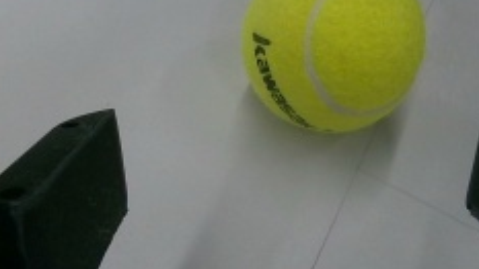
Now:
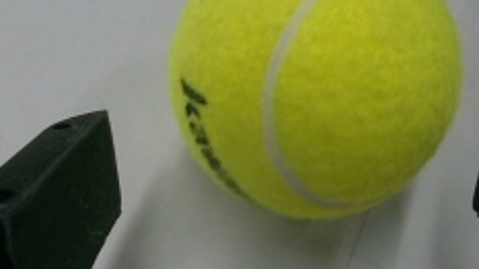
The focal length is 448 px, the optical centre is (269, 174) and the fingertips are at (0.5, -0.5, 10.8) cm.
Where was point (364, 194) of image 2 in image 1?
[365, 101]
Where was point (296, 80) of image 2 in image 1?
[324, 24]
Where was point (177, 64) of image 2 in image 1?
[251, 24]
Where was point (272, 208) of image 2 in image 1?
[305, 113]
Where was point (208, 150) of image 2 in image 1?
[268, 76]
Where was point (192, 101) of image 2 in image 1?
[260, 44]
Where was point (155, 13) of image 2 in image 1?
[219, 12]
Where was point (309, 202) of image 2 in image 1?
[330, 106]
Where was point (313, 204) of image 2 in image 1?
[332, 108]
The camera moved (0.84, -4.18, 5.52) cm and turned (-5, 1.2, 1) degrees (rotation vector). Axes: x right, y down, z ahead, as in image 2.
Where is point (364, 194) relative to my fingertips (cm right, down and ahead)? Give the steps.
Match in image 1: (365, 101)
Lens distortion: small
Without the rotation = (365, 101) rotated by (5, -1.2, -1) degrees = (355, 59)
Shift in y = 59 - 194 = -135 px
Pixels from centre = 59 - 174 = -115 px
Depth = (focal length * move down - pixels from centre * move ahead) / shift = (448 * (-4.18) - (-115) * 5.52) / (-135) = (-1872.64 - (-634.8)) / (-135) = -1237.84 / (-135) = 9.2 cm
Right of the camera = (x - centre x) * depth / focal length = (364 - 269) * 9.2 / 448 = 2.0 cm
Down from the camera = (y - centre y) * depth / focal length = (194 - 174) * 9.2 / 448 = 0.4 cm
From the fingertips = (right, down, depth) - fingertips = (2.0, 0.4, 9.2) - (0.5, -0.5, 10.8) = (1.5, 0.9, -1.6) cm
Between the fingers? yes
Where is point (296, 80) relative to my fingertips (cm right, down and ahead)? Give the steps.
Match in image 1: (324, 24)
Lens distortion: small
Without the rotation = (324, 24) rotated by (5, -1.2, -1) degrees = (313, -21)
Shift in y = -21 - 80 = -101 px
Pixels from centre = -21 - 174 = -195 px
Depth = (focal length * move down - pixels from centre * move ahead) / shift = (448 * (-4.18) - (-195) * 5.52) / (-101) = (-1872.64 - (-1076.4)) / (-101) = -796.24 / (-101) = 7.9 cm
Right of the camera = (x - centre x) * depth / focal length = (296 - 269) * 7.9 / 448 = 0.5 cm
Down from the camera = (y - centre y) * depth / focal length = (80 - 174) * 7.9 / 448 = -1.7 cm
From the fingertips = (right, down, depth) - fingertips = (0.5, -1.7, 7.9) - (0.5, -0.5, 10.8) = (0.0, -1.2, -2.9) cm
Between the fingers? no
